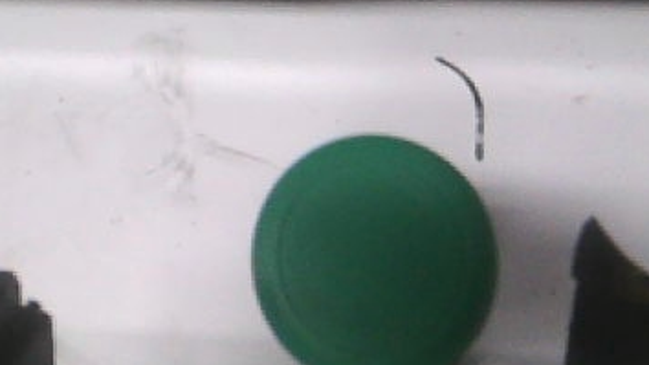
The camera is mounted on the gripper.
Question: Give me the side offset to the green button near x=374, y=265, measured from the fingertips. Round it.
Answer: 1 cm right

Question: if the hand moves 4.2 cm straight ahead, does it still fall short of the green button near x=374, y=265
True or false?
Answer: False

